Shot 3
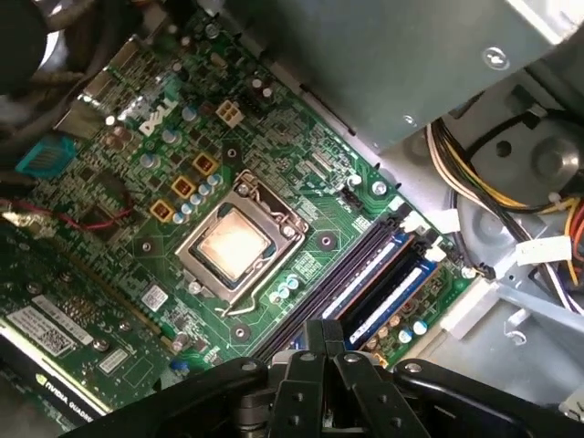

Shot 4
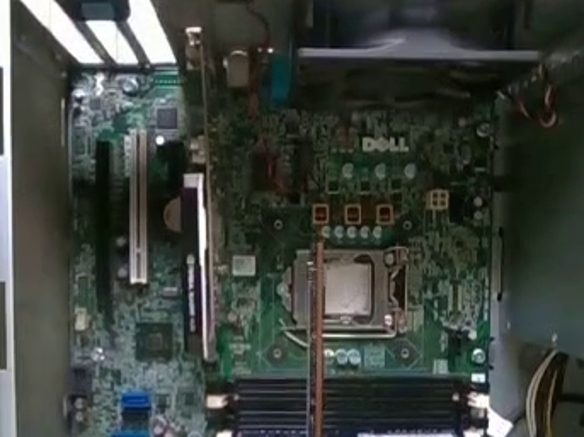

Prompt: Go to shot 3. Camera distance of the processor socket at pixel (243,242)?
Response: roughly 8.2 in

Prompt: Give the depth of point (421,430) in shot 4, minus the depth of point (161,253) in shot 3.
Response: 6.5 in

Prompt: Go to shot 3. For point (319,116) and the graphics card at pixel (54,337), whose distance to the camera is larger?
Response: point (319,116)

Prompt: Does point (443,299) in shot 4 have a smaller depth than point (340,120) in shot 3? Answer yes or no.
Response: no

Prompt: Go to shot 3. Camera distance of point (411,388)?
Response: roughly 4.0 in

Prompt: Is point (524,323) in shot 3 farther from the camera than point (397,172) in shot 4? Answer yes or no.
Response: no

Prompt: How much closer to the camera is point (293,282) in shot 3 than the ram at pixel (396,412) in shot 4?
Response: 7.0 in

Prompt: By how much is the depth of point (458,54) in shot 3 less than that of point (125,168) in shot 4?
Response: 11.7 in

